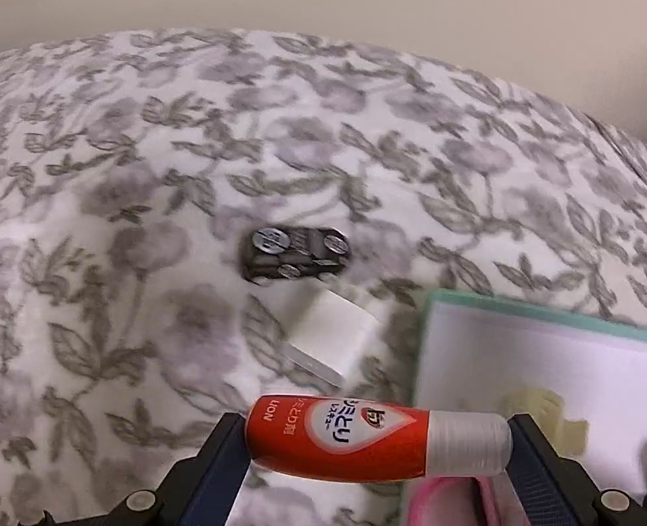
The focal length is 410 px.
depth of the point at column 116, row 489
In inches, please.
Approximately 7.7 in.
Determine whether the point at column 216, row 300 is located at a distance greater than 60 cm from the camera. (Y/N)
N.
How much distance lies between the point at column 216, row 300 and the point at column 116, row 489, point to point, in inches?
That's roughly 5.5 in.
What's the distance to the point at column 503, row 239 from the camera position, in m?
Looks like 0.294 m.
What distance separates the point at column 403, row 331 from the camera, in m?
It's 0.257 m away.
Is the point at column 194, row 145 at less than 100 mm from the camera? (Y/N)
N.
